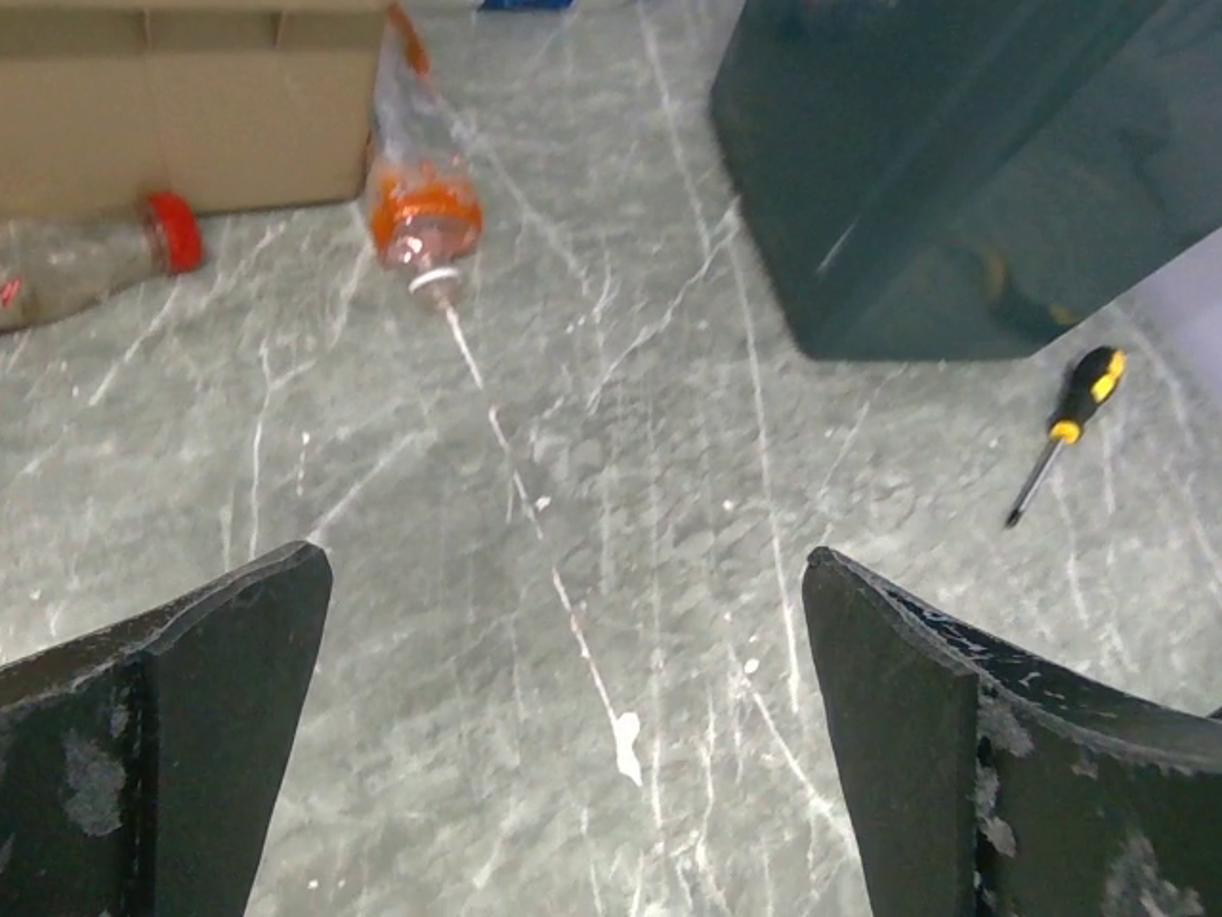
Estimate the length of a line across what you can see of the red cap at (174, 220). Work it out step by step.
Physical span ~ 4.0 cm
Edge pixels: (166, 192), (190, 269)
Span in the image = sqrt((190 - 166)**2 + (269 - 192)**2) = 81 px
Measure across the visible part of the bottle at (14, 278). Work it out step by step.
Physical span ~ 5.1 cm
Edge pixels: (9, 219), (19, 328)
Span in the image = sqrt((19 - 9)**2 + (328 - 219)**2) = 109 px
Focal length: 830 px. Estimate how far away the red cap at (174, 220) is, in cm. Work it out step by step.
Distance from the camera = focal length * physical span / span in the image = 830 * 4.0 / 81 = 41.0 cm
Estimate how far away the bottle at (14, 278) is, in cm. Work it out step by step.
Distance from the camera = focal length * physical span / span in the image = 830 * 5.1 / 109 = 38.8 cm
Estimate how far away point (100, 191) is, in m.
0.418
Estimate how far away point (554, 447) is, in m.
0.469
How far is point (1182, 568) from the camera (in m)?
0.575
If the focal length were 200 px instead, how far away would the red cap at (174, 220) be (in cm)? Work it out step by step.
Distance from the camera = focal length * physical span / span in the image = 200 * 4.0 / 81 = 9.9 cm
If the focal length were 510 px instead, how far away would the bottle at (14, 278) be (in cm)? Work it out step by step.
Distance from the camera = focal length * physical span / span in the image = 510 * 5.1 / 109 = 23.9 cm
